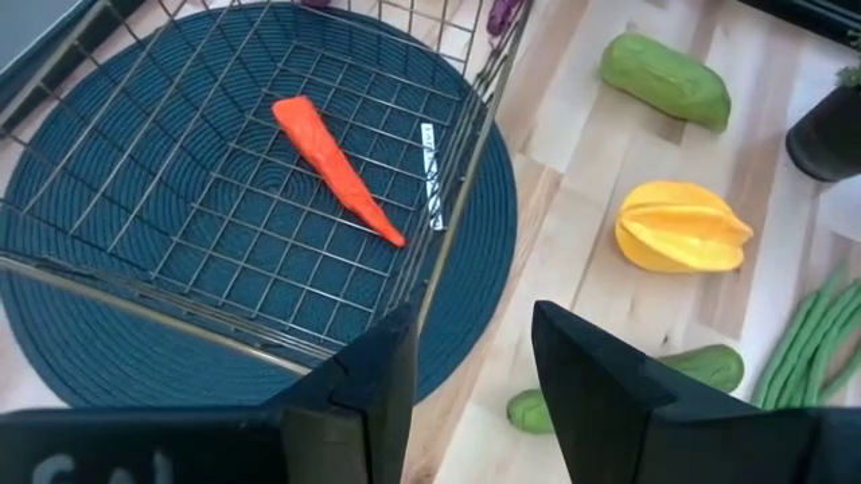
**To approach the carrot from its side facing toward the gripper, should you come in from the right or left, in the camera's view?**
right

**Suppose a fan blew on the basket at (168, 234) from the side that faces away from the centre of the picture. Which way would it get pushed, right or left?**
right

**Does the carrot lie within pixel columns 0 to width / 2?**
yes

